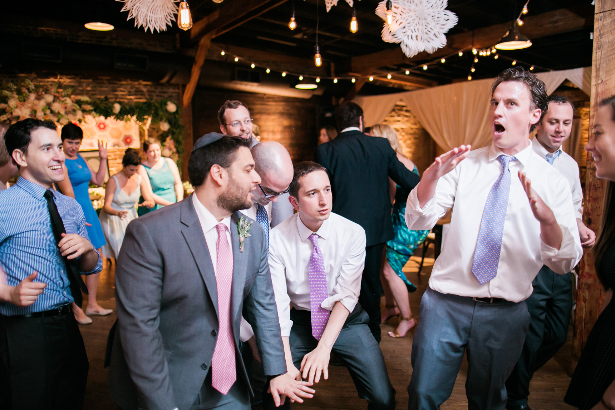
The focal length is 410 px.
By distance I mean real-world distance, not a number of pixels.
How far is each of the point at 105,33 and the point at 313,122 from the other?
482 cm

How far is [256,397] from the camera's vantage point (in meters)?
2.44

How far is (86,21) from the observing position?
249 inches

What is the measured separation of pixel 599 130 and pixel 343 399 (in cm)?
203

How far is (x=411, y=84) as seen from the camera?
1088 cm

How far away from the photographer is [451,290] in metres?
1.73

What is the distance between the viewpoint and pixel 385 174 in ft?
10.4

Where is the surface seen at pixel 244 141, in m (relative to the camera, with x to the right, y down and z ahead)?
(-0.25, -0.25, 1.63)

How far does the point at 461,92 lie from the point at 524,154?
684 centimetres

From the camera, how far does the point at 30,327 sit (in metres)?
1.71

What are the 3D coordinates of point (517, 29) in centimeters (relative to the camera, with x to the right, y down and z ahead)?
(261, -218, 504)

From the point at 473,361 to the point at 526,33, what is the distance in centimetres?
629

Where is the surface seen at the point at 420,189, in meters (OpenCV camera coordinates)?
(0.46, -0.06, 1.64)

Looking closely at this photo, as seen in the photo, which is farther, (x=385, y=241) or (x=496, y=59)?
(x=496, y=59)

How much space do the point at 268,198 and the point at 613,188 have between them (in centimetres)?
148

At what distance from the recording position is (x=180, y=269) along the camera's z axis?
4.71 feet

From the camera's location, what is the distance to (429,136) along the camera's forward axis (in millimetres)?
12109

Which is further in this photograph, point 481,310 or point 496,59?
point 496,59

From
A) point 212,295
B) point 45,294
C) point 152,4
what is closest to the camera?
point 212,295

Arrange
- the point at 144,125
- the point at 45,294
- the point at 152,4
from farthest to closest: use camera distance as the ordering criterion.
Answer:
the point at 144,125
the point at 152,4
the point at 45,294

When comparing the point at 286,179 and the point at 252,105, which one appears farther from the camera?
the point at 252,105

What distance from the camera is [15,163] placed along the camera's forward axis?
5.97ft

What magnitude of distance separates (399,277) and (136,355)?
261 centimetres
